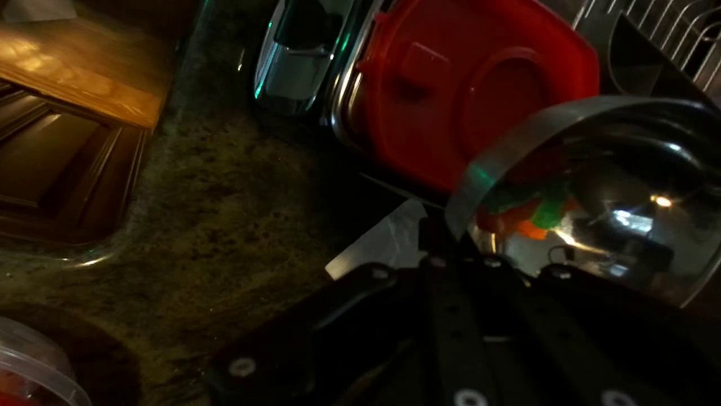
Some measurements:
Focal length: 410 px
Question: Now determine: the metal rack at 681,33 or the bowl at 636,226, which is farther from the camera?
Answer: the metal rack

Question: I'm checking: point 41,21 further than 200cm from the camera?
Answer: no

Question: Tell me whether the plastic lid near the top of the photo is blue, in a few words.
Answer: No, it's red.

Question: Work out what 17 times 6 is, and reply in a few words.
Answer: It's 102.

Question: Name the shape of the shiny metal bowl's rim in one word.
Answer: Round

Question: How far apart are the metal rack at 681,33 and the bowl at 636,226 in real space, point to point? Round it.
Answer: 56cm

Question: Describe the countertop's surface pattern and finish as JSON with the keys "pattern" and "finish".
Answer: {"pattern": "mottled", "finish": "glossy"}

